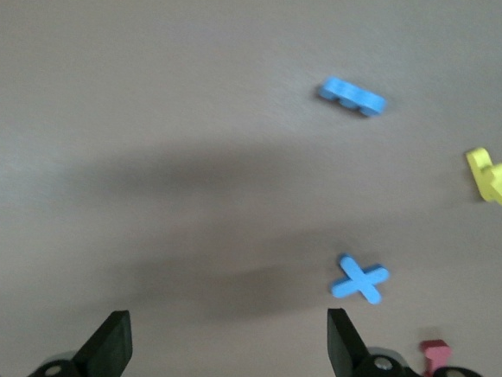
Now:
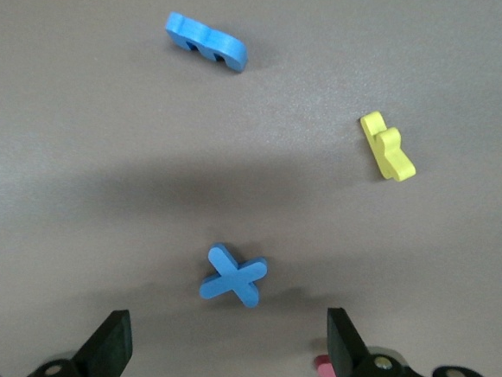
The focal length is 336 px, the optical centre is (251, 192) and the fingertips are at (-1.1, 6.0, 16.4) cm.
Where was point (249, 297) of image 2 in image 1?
[373, 296]
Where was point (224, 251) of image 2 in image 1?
[353, 259]
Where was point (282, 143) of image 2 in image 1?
[399, 171]
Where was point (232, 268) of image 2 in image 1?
[360, 273]
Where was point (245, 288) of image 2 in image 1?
[369, 288]
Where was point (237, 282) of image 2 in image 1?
[364, 284]
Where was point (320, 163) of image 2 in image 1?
[430, 188]
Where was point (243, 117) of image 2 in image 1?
[369, 151]
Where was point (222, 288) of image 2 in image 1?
[351, 288]
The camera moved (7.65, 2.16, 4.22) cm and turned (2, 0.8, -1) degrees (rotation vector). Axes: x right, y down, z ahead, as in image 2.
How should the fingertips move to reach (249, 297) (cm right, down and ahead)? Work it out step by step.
Same point in image 1: (373, 296)
Lens distortion: small
Without the rotation = (373, 296) rotated by (-2, -0.8, 1) degrees = (367, 311)
Disparity in x = 367 - 249 = 118 px
Pixels from centre = 367 - 251 = 116 px
Depth = (focal length * move right - pixels from centre * move ahead) / disparity = (336 * 7.65 - 116 * 4.22) / 118 = (2570.4 - 489.52) / 118 = 2080.88 / 118 = 17.6 cm
Right of the camera = (x - centre x) * depth / focal length = (249 - 251) * 17.6 / 336 = -0.1 cm
Down from the camera = (y - centre y) * depth / focal length = (297 - 192) * 17.6 / 336 = 5.5 cm
From the fingertips = (right, down, depth) - fingertips = (-0.1, 5.5, 17.6) - (-1.1, 6.0, 16.4) = (1.0, -0.5, 1.2) cm
Between the fingers? maybe
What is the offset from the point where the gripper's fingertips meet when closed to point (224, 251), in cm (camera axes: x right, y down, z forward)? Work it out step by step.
Same point in image 1: (353, 259)
Lens distortion: small
Without the rotation = (353, 259) rotated by (-2, -0.8, 1) degrees = (347, 273)
Disparity in x = 347 - 224 = 123 px
Pixels from centre = 347 - 251 = 96 px
Depth = (focal length * move right - pixels from centre * move ahead) / disparity = (336 * 7.65 - 96 * 4.22) / 123 = (2570.4 - 405.12) / 123 = 2165.28 / 123 = 17.6 cm
Right of the camera = (x - centre x) * depth / focal length = (224 - 251) * 17.6 / 336 = -1.4 cm
Down from the camera = (y - centre y) * depth / focal length = (251 - 192) * 17.6 / 336 = 3.1 cm
From the fingertips = (right, down, depth) - fingertips = (-1.4, 3.1, 17.6) - (-1.1, 6.0, 16.4) = (-0.3, -2.9, 1.2) cm
Between the fingers? no
